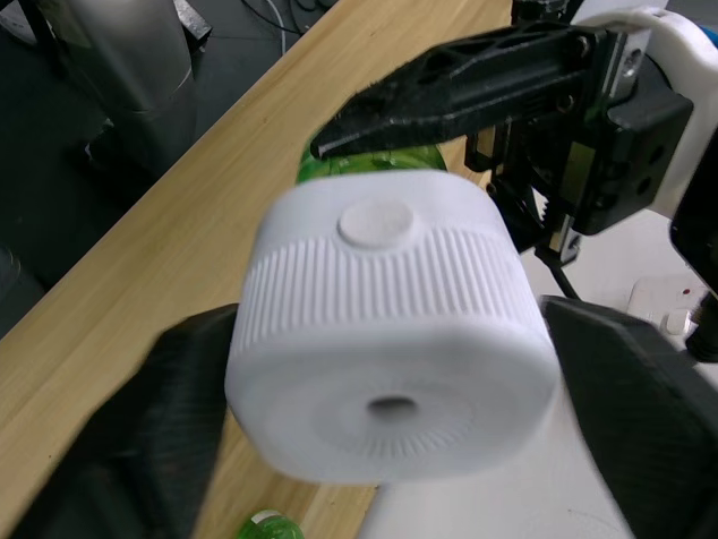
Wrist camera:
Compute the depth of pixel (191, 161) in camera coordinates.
35.1 cm

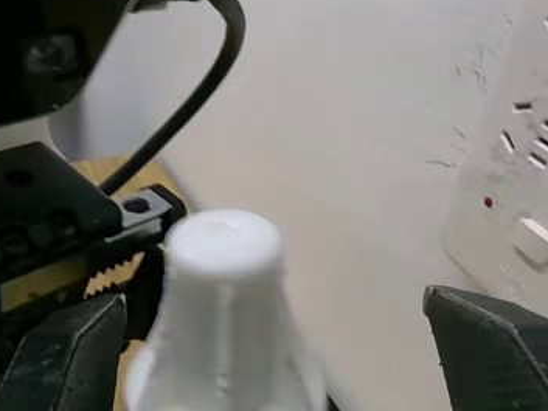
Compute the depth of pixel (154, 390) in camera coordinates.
8.7 cm

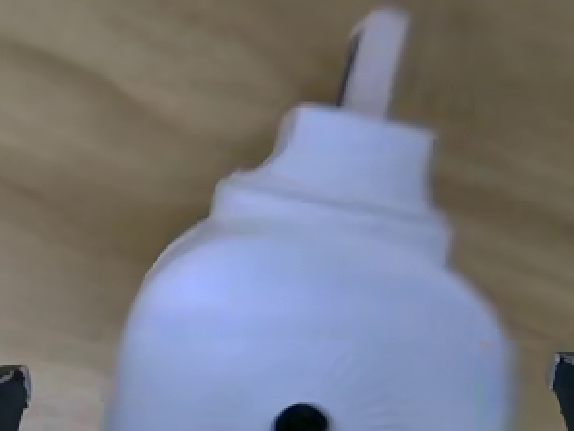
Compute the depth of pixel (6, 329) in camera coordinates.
13.8 cm

